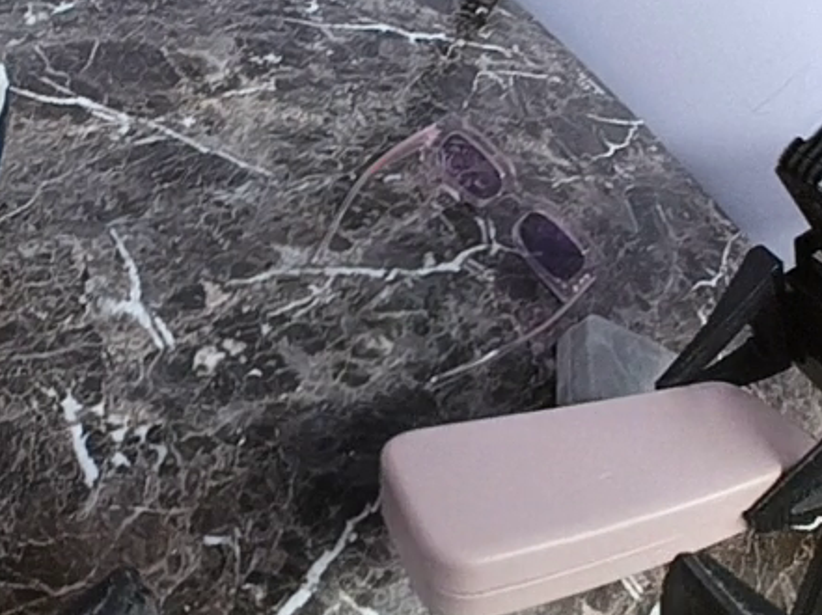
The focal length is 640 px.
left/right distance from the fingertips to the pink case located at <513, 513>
3.0 centimeters right
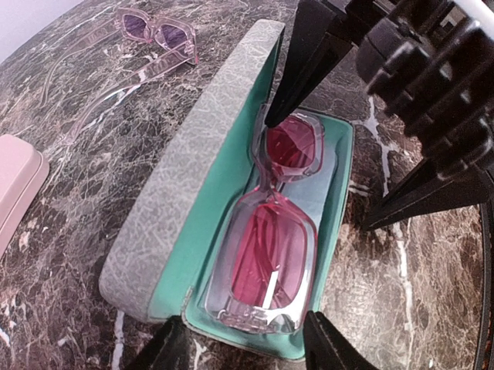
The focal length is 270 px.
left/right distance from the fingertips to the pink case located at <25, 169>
16.3 centimeters left
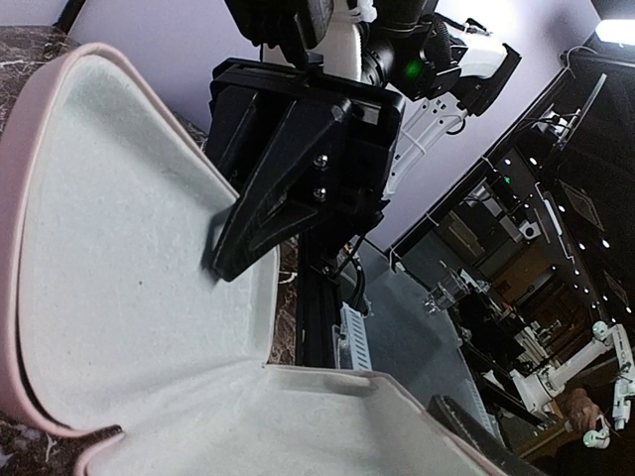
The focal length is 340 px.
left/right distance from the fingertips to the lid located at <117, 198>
4.9 centimeters left
